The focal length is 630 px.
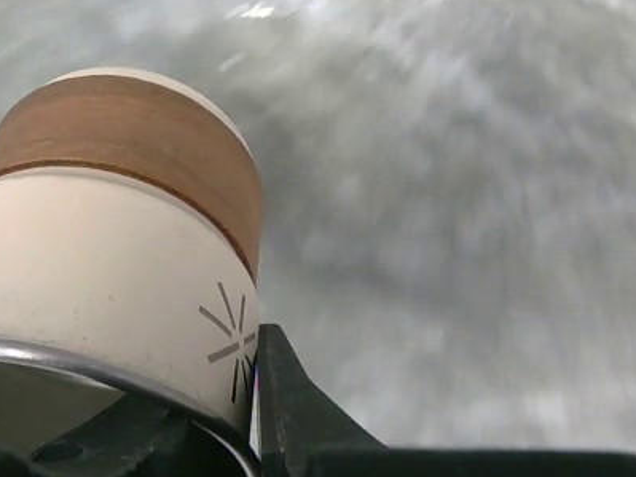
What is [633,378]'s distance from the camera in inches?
8.71

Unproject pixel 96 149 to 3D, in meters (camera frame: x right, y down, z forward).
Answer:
(-0.041, -0.017, 0.114)

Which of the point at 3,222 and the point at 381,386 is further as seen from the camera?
the point at 381,386

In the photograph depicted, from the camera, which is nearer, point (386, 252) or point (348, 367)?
point (386, 252)

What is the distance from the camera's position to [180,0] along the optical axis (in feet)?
0.652

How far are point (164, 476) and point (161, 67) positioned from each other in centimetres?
16.5

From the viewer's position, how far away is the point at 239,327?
0.378 ft

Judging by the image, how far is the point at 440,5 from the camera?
18.6cm

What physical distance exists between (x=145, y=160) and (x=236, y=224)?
23 mm

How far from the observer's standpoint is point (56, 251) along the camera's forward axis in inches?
3.77

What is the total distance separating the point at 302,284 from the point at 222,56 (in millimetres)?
85

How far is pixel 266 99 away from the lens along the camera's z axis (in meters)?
0.206

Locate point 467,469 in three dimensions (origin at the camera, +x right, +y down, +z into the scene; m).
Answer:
(0.008, 0.012, 0.033)

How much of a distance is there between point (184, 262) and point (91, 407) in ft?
0.176

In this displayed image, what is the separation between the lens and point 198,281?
0.355 ft

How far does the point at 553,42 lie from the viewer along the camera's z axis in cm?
18.5

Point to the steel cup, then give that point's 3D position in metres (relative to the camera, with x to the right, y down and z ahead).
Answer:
(106,279), at (-0.033, 0.006, 0.095)
